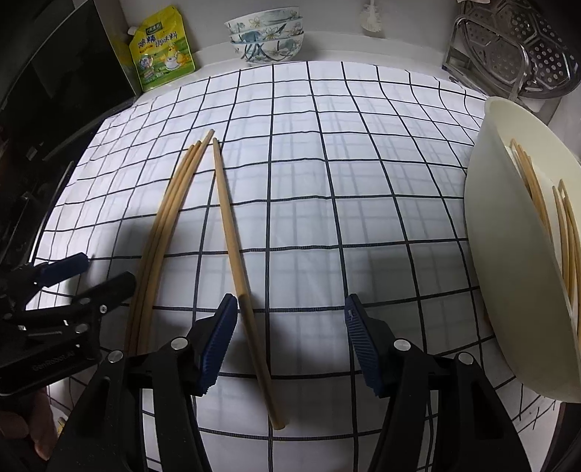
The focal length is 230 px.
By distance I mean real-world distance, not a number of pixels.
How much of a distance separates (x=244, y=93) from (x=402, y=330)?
11.62 inches

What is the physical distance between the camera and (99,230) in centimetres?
16.8

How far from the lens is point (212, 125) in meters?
0.219

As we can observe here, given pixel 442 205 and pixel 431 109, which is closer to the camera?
pixel 442 205

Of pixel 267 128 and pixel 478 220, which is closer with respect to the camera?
pixel 478 220

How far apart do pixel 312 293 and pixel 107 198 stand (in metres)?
0.233

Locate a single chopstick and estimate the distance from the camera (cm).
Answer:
(230,232), 15.1 cm

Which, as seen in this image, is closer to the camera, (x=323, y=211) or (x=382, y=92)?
(x=323, y=211)

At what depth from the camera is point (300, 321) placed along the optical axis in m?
0.122

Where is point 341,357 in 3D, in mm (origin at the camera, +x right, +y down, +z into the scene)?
(28, 66, 111)

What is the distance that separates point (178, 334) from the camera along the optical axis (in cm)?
12.1

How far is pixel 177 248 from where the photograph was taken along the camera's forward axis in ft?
0.492

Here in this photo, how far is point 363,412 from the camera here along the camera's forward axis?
0.093 meters

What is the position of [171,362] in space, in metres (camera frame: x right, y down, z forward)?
(-0.041, 0.043, 0.062)

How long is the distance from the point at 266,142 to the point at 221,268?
120mm

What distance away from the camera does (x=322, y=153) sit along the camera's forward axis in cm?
18.3

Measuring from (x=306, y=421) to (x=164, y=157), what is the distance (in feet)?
0.841

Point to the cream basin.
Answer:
[512,291]

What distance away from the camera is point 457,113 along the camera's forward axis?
0.219 metres
